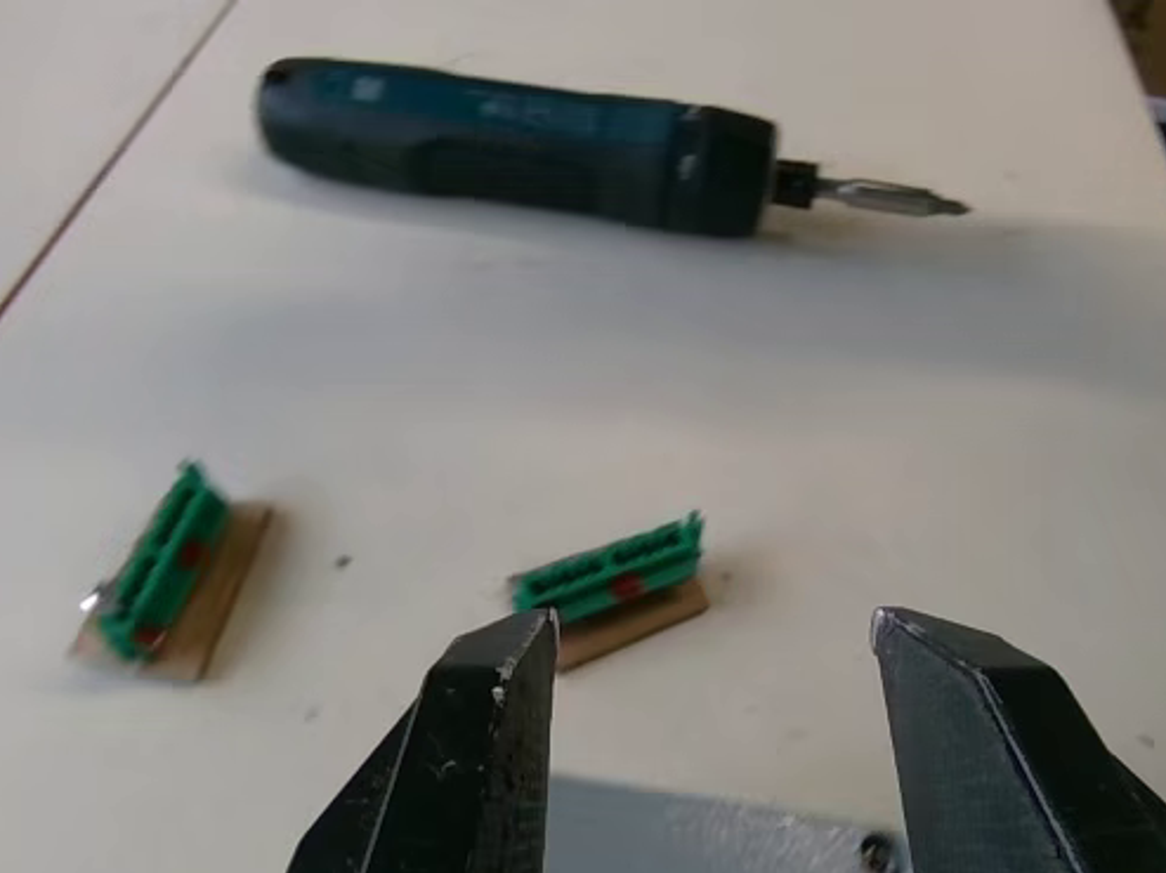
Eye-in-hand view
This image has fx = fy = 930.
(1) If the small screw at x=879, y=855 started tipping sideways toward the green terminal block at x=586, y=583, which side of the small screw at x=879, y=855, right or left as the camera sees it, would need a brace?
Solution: left
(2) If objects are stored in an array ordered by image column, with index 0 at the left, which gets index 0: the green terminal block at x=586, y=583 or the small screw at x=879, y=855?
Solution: the green terminal block
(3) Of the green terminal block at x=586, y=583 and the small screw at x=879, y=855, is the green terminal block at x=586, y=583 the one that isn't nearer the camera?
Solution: yes
